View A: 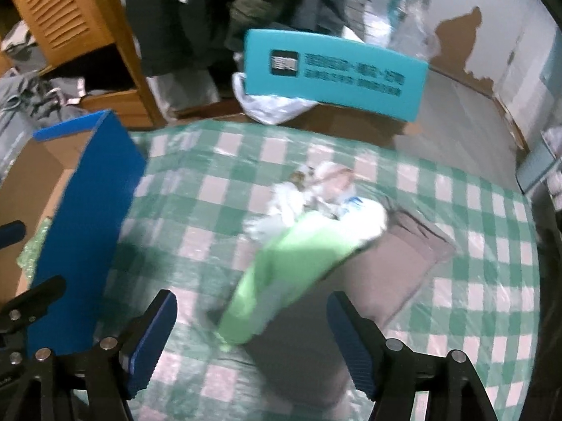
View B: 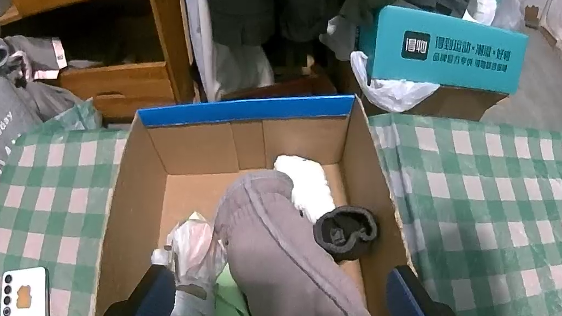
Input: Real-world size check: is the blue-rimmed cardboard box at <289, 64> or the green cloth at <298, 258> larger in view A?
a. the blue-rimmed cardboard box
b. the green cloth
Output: a.
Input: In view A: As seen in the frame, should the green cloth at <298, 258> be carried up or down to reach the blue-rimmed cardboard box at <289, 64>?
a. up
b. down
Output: a.
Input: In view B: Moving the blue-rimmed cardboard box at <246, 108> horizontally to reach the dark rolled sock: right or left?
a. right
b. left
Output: a.
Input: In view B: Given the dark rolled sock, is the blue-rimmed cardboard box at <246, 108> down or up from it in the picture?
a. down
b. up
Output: b.
